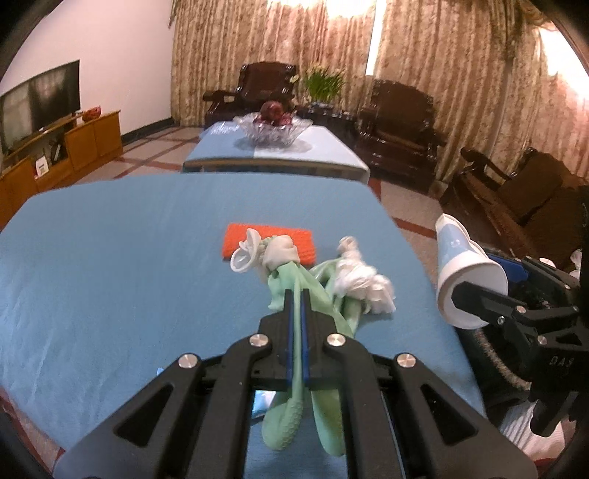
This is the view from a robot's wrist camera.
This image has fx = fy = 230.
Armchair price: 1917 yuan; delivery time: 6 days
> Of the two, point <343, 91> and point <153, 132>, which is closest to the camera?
Point <343, 91> is nearer.
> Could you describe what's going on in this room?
Black robotic grippers reach over a blue-topped table, with one near some soft green and white items and another at the right by a white cup-like object. An orange block also lies on the table. Behind it are a second table with a glass bowl, dark armchairs, patterned curtains and a television on a wooden cabinet.
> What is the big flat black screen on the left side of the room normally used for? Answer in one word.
Watching
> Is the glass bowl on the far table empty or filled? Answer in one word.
Filled
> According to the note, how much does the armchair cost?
1917 yuan
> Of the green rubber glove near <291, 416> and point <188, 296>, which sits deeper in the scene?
It would be point <188, 296>.
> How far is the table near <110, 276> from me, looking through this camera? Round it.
It's about 25 cm away.
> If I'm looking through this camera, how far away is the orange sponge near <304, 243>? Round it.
32 cm from the camera.
